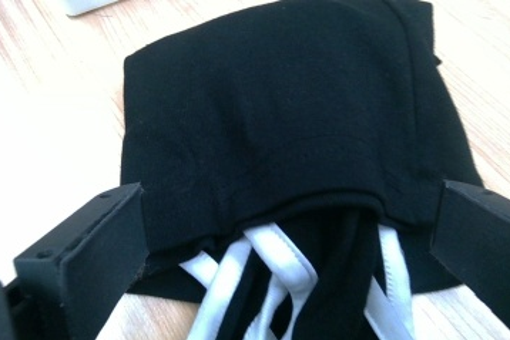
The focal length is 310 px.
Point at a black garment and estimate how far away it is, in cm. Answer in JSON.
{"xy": [291, 117], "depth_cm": 11.1}
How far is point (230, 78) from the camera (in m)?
0.125
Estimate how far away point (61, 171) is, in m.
0.140
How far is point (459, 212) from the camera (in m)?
0.076
